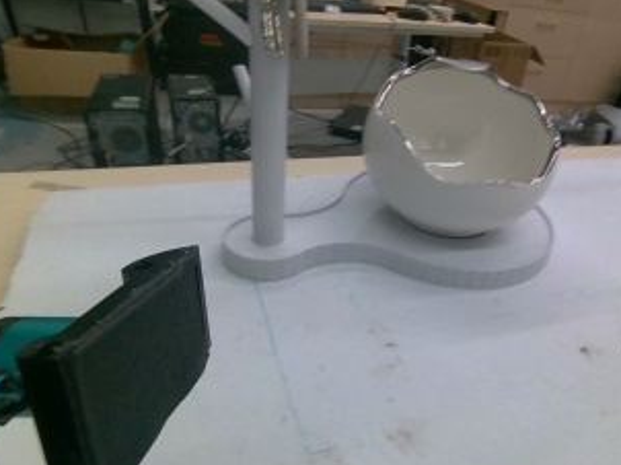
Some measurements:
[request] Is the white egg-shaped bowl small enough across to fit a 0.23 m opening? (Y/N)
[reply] Y
